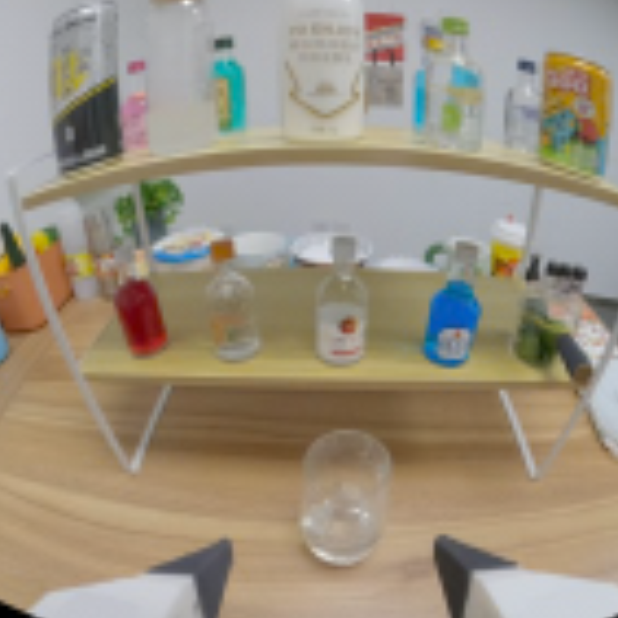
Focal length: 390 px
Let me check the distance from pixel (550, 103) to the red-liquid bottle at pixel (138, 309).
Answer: Looks like 13.8 inches.
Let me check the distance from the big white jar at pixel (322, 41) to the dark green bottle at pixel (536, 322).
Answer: Looks like 10.2 inches.
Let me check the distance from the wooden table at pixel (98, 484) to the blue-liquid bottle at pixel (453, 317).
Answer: Looks like 16.6 inches.
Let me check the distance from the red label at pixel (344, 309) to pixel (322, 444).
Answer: Looks like 4.0 inches.
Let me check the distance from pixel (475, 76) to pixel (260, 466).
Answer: Looks like 16.4 inches.
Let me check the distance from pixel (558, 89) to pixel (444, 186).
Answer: Looks like 75.4 inches.
